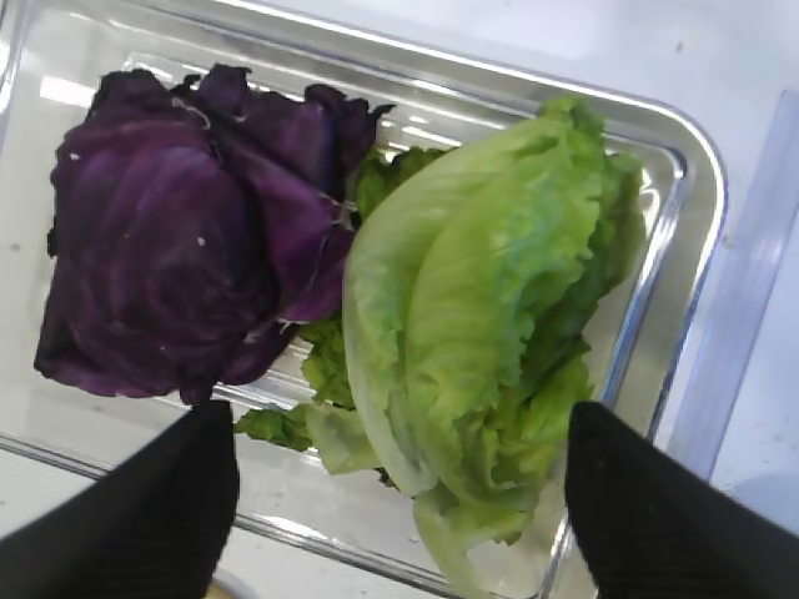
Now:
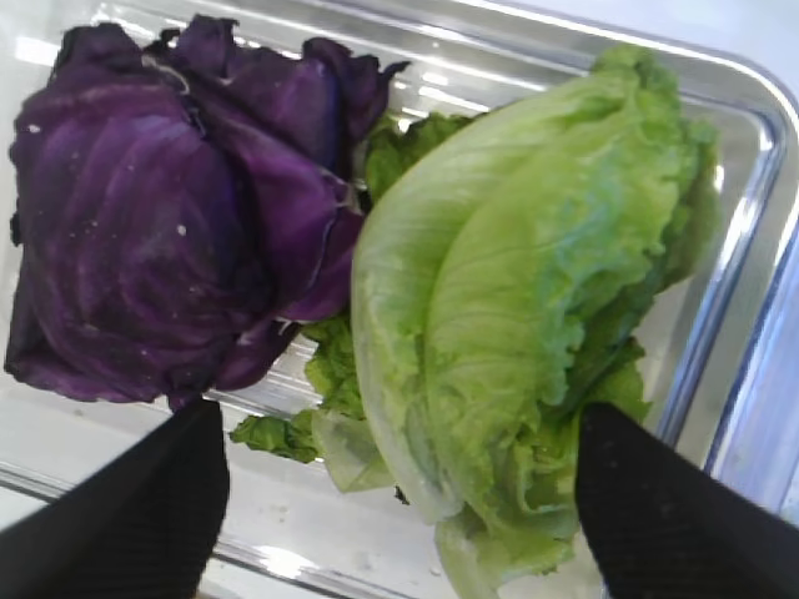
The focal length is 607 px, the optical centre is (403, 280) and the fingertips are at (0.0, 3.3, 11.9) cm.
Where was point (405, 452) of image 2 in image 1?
[387, 432]
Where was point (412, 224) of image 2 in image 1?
[394, 236]
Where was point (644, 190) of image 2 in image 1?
[575, 207]
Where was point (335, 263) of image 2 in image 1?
[329, 271]
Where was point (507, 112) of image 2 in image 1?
[472, 147]
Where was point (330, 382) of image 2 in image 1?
[323, 378]
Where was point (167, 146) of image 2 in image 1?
[190, 172]
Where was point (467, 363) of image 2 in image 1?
[439, 353]
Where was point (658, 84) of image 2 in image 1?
[586, 125]
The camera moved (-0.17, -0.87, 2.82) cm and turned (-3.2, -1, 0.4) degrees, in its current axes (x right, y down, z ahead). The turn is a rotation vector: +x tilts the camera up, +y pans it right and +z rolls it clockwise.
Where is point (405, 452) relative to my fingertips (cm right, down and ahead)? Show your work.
Match in image 1: (387, 432)
Lens distortion: small
Corrected for the turn = (387, 432) rotated by (3.2, 1, -0.4) degrees = (399, 396)
Parallax in y = 396 - 452 = -56 px
Pixels from centre = 396 - 280 = 116 px
Depth = (focal length × move down - pixels from centre × move ahead) / parallax = (607 × (-0.87) - 116 × 2.82) / (-56) = (-528.09 - 327.12) / (-56) = -855.21 / (-56) = 15.3 cm
Right of the camera = (x - centre x) × depth / focal length = (405 - 403) × 15.3 / 607 = 0.1 cm
Down from the camera = (y - centre y) × depth / focal length = (452 - 280) × 15.3 / 607 = 4.3 cm
Offset = (right, down, depth) - fingertips = (0.1, 4.3, 15.3) - (0.0, 3.3, 11.9) = (0.1, 1.0, 3.4) cm
Between the fingers? no
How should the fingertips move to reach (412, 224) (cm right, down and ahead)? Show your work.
Match in image 1: (394, 236)
Lens distortion: small
Corrected for the turn = (394, 236) rotated by (3.2, 1, -0.4) degrees = (404, 202)
Parallax in y = 202 - 224 = -22 px
Pixels from centre = 202 - 280 = -78 px
Depth = (focal length × move down - pixels from centre × move ahead) / parallax = (607 × (-0.87) - (-78) × 2.82) / (-22) = (-528.09 - (-219.96)) / (-22) = -308.13 / (-22) = 14.0 cm
Right of the camera = (x - centre x) × depth / focal length = (412 - 403) × 14.0 / 607 = 0.2 cm
Down from the camera = (y - centre y) × depth / focal length = (224 - 280) × 14.0 / 607 = -1.3 cm
Offset = (right, down, depth) - fingertips = (0.2, -1.3, 14.0) - (0.0, 3.3, 11.9) = (0.2, -4.6, 2.1) cm
Between the fingers? no
